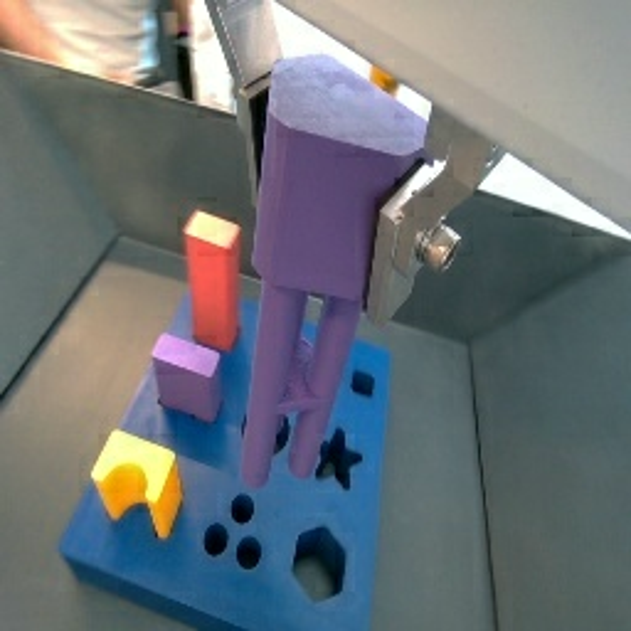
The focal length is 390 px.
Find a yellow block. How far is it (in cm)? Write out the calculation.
Position in the image: (129, 469)
Opposite edges: (94, 466), (182, 499)
Size in pixels = sqrt((182 - 94)**2 + (499 - 466)**2) = 94 px
True size ~ 6.6 cm
Distance = focal length * true size / size in pixels = 390 * 6.6 / 94 = 27.4 cm
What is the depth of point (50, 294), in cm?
44.0
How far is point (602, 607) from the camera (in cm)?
28.7
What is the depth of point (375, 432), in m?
0.362
